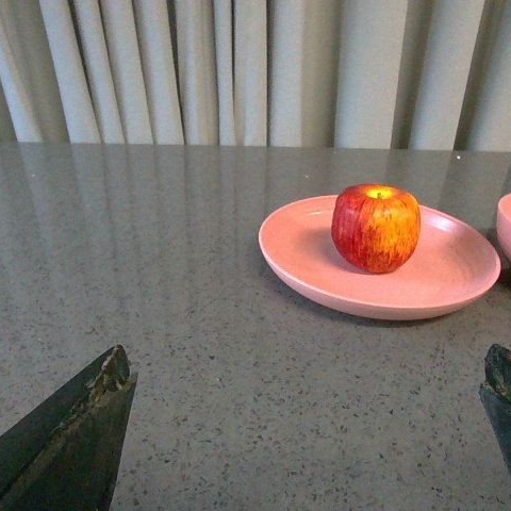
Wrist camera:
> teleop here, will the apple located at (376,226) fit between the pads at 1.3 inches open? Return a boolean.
False
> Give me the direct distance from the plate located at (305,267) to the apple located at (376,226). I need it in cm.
Approximately 7.0 centimeters.
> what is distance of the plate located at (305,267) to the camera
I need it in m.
Approximately 0.355 meters.
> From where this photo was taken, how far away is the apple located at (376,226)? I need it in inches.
Approximately 12.5 inches.
